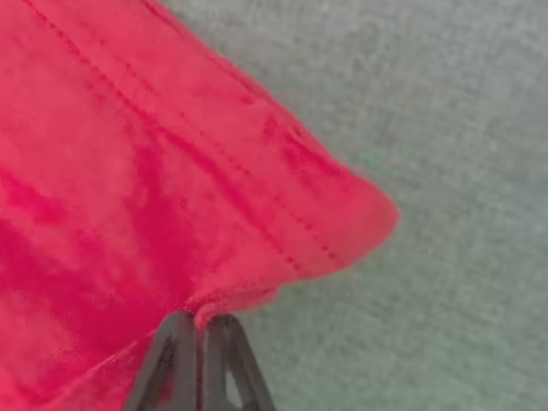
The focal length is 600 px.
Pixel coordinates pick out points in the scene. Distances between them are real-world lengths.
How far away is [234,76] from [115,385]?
66 millimetres

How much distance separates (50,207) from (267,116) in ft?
0.150

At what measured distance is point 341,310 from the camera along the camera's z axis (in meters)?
0.124

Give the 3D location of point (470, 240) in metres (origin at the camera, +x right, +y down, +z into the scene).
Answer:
(0.038, 0.007, 0.126)

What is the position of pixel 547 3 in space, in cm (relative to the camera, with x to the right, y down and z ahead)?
(5.4, -4.1, 13.0)

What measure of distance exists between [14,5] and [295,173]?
0.066 metres

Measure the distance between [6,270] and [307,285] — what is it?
0.060 metres

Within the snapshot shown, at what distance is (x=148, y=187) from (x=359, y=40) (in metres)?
0.052

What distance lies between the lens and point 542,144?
0.128 m

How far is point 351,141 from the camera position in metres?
0.126

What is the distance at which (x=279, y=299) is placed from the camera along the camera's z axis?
0.402 feet

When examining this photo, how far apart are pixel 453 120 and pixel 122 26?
68 mm

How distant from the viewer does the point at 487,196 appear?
12.6cm

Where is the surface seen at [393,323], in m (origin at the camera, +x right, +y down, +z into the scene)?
(0.023, 0.024, 0.124)

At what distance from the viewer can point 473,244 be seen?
0.412 feet

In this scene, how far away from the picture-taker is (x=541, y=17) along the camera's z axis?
0.427 feet

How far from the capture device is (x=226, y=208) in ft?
0.376

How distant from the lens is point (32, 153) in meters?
0.115
